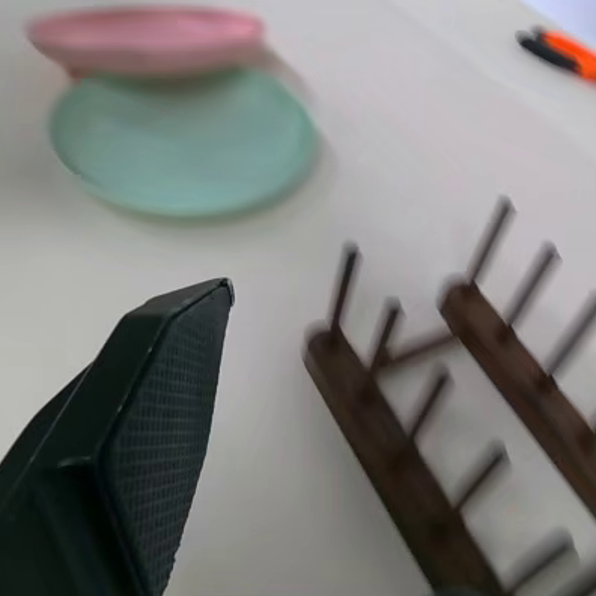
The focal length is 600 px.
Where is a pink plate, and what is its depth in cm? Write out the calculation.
Pixel: (71, 39)
Edge pixels: (32, 41), (262, 41)
Apparent size = 262 − 32 = 230 px
Actual size ≈ 18.6 cm
Depth = focal length × actual size / apparent size = 600 × 18.6 / 230 = 48.5 cm
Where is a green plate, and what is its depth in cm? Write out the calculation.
Pixel: (217, 137)
Edge pixels: (55, 151), (317, 137)
Apparent size = √((317 − 55)² + (151 − 137)²) = 262 px
Actual size ≈ 18.8 cm
Depth = focal length × actual size / apparent size = 600 × 18.8 / 262 = 43.1 cm
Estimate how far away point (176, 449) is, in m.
0.077
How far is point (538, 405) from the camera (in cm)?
32.4
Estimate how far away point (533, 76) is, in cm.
62.3
